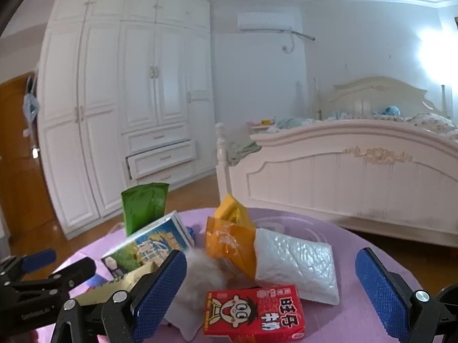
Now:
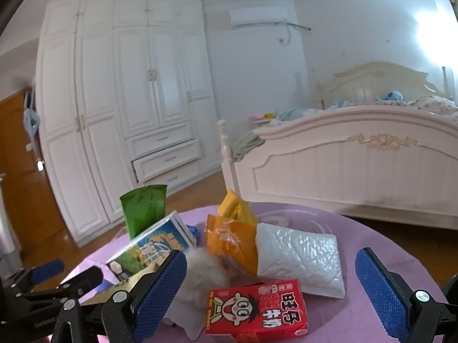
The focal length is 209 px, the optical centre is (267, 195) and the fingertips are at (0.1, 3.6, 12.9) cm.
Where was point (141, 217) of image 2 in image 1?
[140, 214]
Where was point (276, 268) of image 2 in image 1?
[274, 273]
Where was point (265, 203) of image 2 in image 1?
[261, 209]
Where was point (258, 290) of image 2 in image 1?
[257, 293]
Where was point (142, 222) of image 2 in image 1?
[141, 219]
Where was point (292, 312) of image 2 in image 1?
[290, 316]
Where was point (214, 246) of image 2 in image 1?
[213, 248]
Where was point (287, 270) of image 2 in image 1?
[284, 275]
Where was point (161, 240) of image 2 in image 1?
[160, 239]
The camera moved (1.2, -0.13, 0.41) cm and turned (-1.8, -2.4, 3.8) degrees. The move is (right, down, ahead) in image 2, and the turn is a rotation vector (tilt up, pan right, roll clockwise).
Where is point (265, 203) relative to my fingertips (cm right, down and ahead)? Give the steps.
In image 1: (261, 209)
Lens distortion: small
Without the rotation = (261, 209) rotated by (1.8, 2.4, -3.8) degrees = (270, 202)
Shift in x = 270 - 265 = 5 px, too small to triangulate
Estimated depth ~ 38.8 cm
Right of the camera = (x - centre x) * depth / focal length = (265 - 267) * 38.8 / 209 = -0.4 cm
Down from the camera = (y - centre y) * depth / focal length = (203 - 195) * 38.8 / 209 = 1.5 cm
From the fingertips = (right, down, depth) - fingertips = (-0.4, 1.5, 38.8) - (0.1, 3.6, 12.9) = (-0.5, -2.1, 25.9) cm
Would the fingertips close on that exact spot? no
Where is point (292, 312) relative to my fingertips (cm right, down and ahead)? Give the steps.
In image 1: (290, 316)
Lens distortion: too large to triangulate
Estimated depth ~ 14.4 cm
Right of the camera ~ 1.9 cm
Down from the camera ~ 9.1 cm
From the fingertips = (right, down, depth) - fingertips = (1.9, 9.1, 14.4) - (0.1, 3.6, 12.9) = (1.8, 5.5, 1.5) cm
Would the fingertips close on that exact spot? no
